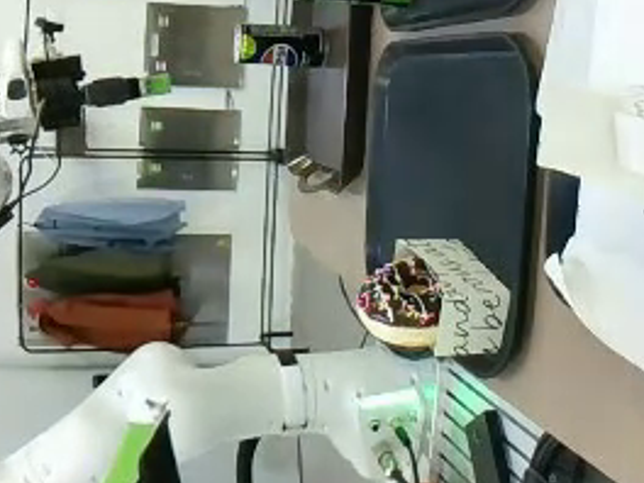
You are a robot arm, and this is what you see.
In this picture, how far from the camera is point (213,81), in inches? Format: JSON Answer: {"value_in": 187.3}
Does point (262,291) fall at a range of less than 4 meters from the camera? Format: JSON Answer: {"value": false}
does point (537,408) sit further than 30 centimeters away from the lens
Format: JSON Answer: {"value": true}
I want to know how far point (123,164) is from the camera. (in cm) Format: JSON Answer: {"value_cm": 472.4}
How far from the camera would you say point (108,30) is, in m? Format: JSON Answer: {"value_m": 4.516}
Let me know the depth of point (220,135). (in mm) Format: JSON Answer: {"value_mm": 4846}
